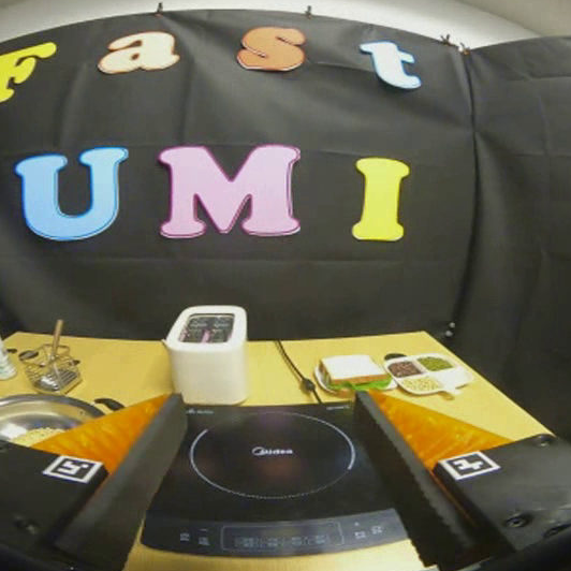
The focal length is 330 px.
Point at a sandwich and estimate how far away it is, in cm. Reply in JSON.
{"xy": [349, 371], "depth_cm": 57.6}
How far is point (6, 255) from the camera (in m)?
0.714
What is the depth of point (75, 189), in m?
0.741
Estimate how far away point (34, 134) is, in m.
0.609
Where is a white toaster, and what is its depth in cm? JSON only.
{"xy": [206, 339], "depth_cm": 52.4}
